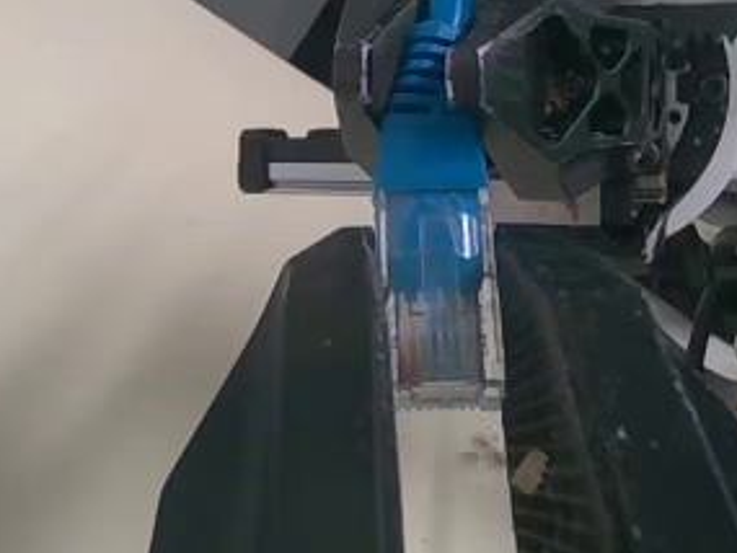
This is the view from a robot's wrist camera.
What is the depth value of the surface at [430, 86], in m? The estimated depth of the surface at [430, 86] from the camera is 0.113 meters.
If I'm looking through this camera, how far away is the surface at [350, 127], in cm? The distance between the lens and the surface at [350, 127] is 12.2 centimeters.
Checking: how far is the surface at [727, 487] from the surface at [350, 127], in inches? The actual distance between the surface at [727, 487] and the surface at [350, 127] is close to 2.7 inches.
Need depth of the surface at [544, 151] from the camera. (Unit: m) The range from the camera to the surface at [544, 151] is 0.124 meters.
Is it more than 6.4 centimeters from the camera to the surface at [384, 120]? yes
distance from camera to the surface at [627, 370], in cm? Looking through the camera, the surface at [627, 370] is about 7.2 centimeters away.
